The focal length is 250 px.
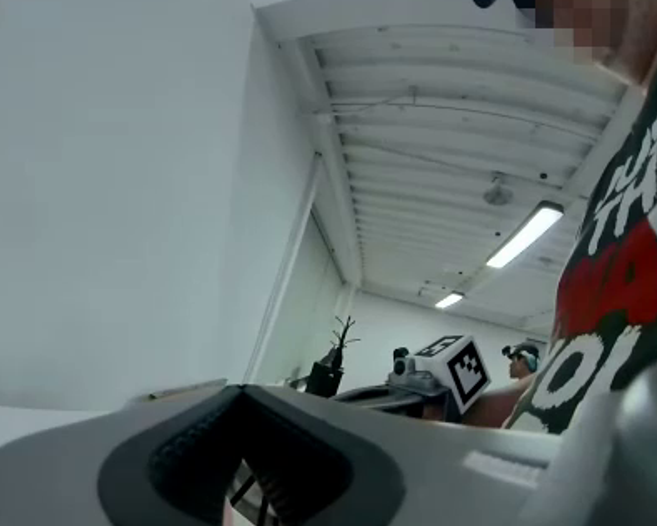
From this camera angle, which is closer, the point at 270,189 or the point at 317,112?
the point at 270,189

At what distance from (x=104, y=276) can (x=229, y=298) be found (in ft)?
2.156

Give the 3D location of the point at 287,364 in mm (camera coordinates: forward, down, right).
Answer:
(2936, 1247, -450)

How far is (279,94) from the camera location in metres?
1.203

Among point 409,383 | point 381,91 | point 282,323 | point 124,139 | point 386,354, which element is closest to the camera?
point 409,383

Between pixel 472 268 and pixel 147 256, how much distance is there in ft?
13.476

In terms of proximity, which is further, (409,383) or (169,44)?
(169,44)

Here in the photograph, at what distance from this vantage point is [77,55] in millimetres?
275

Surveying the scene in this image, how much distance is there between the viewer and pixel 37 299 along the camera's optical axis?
0.306 m

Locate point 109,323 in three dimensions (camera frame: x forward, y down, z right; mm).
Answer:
(506, 174, -589)

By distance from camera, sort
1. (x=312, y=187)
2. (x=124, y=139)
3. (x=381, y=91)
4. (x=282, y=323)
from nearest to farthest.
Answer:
1. (x=124, y=139)
2. (x=381, y=91)
3. (x=312, y=187)
4. (x=282, y=323)

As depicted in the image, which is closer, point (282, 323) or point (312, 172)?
point (312, 172)

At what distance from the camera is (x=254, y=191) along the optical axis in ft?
3.755

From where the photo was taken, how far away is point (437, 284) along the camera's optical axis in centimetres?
476.6

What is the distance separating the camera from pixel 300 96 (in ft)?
4.613

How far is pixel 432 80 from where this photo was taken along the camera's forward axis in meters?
1.363

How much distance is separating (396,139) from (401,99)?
0.405m

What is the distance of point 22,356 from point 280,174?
1.398 metres

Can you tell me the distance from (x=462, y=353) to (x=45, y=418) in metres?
0.722

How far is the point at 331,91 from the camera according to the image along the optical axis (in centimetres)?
156.6

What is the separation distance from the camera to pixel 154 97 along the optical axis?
51.5 centimetres

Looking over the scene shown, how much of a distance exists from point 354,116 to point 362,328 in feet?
13.356

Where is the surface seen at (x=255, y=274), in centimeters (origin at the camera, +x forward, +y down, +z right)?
(133.0, 6.4, -38.9)
